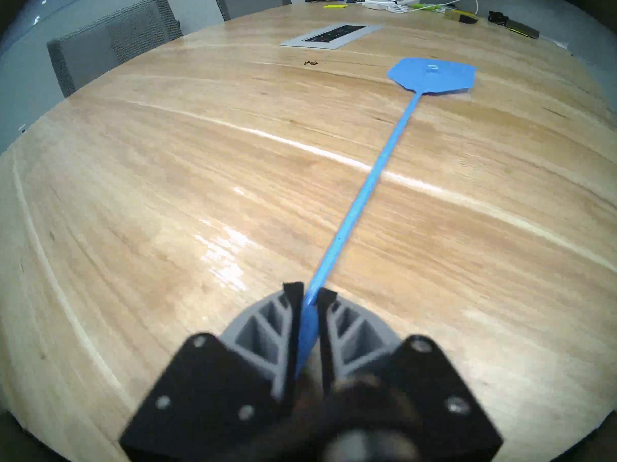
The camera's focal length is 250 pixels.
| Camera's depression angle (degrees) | 52 deg |
